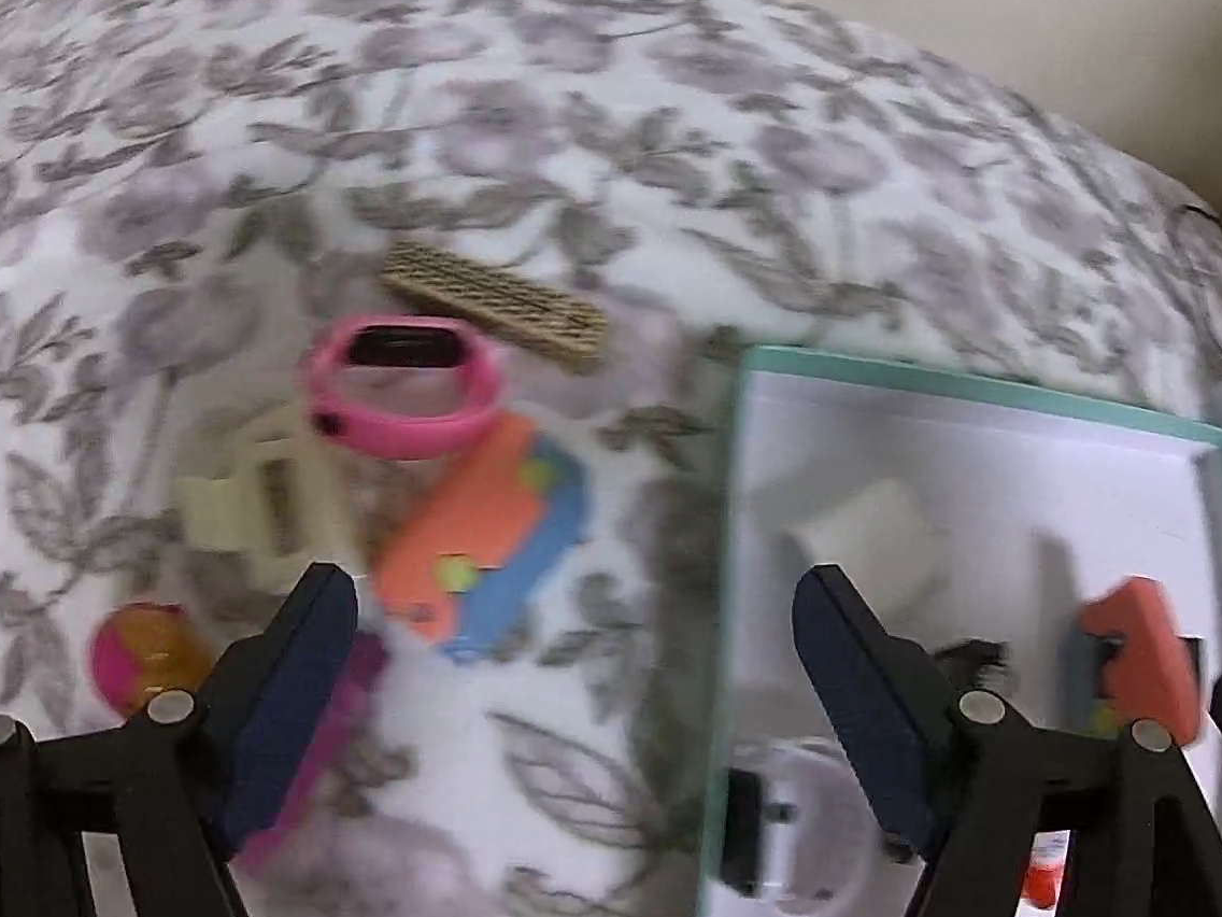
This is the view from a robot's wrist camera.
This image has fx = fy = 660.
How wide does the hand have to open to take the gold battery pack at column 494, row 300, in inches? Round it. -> About 1 inch.
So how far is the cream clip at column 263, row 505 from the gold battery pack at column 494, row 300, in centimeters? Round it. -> About 10 centimeters.
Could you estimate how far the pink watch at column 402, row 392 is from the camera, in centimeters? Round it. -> About 22 centimeters.
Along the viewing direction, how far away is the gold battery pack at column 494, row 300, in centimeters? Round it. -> About 22 centimeters.
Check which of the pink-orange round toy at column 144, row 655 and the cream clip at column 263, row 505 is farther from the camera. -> The cream clip.
